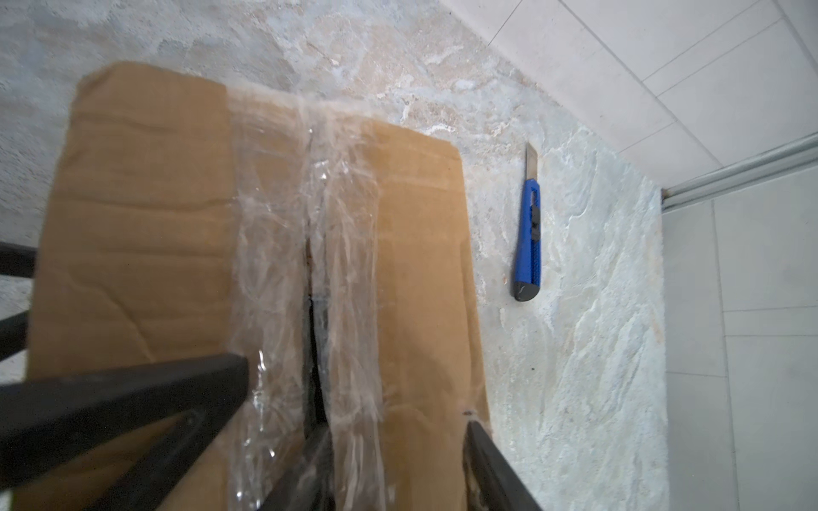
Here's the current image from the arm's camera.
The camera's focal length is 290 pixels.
To nudge the blue utility knife @ (526, 268) with the gripper, which way should the gripper head, left or right, from the camera's view?
Answer: right
Sweeping upward from the bottom border of the picture, would the blue utility knife @ (526, 268) be reached after the blade @ (529, 150)?
Answer: no
